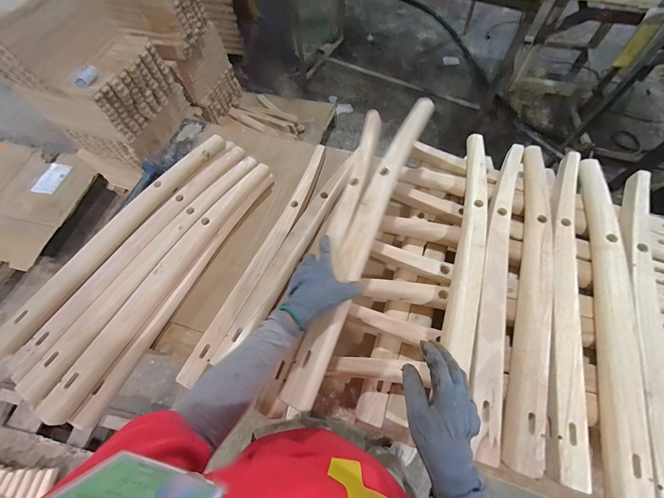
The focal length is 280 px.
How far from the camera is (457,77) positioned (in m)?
2.101

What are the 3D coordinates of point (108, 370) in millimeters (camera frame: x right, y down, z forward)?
(-405, 221, 511)

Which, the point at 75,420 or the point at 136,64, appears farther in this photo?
the point at 136,64

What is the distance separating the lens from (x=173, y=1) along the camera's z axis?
51.58 inches

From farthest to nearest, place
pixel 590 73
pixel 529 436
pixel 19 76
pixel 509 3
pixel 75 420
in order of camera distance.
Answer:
pixel 590 73 → pixel 509 3 → pixel 19 76 → pixel 75 420 → pixel 529 436

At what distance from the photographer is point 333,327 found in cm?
43.0

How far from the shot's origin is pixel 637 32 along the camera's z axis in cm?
116.6

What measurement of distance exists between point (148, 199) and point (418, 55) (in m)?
2.490

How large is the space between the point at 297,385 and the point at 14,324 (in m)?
0.567

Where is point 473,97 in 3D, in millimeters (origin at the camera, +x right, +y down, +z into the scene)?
(980, -1051, 1960)

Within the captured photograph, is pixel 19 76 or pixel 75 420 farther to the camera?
pixel 19 76

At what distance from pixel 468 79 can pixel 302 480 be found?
2.540m

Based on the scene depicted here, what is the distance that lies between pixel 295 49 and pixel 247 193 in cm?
190.0

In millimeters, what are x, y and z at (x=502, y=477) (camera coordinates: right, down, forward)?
(272, 364, 450)

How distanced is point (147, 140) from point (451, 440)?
1626 millimetres

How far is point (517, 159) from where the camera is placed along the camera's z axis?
60.5 cm

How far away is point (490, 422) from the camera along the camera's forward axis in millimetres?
398

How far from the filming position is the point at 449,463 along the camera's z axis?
27.9cm

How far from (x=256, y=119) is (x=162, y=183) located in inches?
45.47

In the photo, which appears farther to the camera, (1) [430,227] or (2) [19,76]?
(2) [19,76]

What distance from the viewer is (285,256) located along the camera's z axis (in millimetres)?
600

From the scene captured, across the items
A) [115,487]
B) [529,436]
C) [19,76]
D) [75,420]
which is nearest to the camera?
[115,487]

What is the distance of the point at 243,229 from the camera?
669 mm
